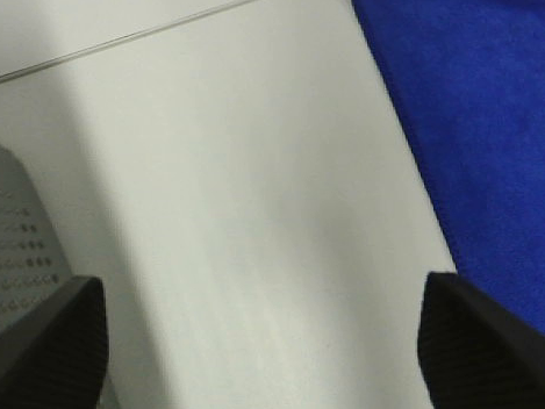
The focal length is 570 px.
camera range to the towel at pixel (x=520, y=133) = 0.341 m
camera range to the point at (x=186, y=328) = 0.353 m
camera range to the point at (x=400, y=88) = 0.348 m
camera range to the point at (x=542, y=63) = 0.341 m
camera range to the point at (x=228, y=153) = 0.357 m
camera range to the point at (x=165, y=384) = 0.353 m
